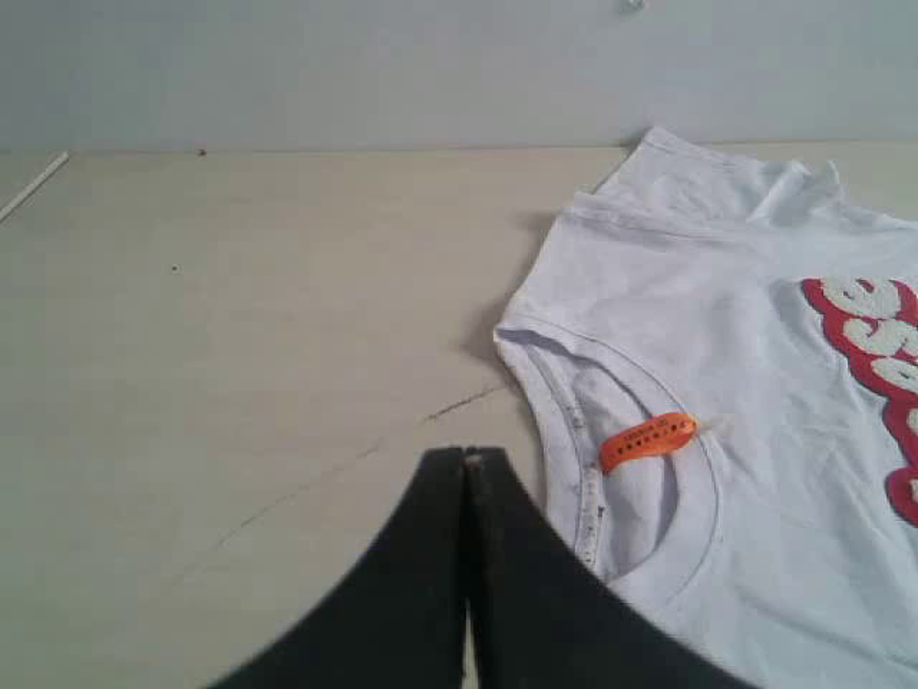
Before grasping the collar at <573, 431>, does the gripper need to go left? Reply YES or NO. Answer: NO
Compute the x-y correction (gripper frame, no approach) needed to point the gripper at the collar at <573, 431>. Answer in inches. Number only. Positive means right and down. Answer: (2.3, 4.5)
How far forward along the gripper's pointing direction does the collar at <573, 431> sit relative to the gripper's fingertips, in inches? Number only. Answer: 8.7
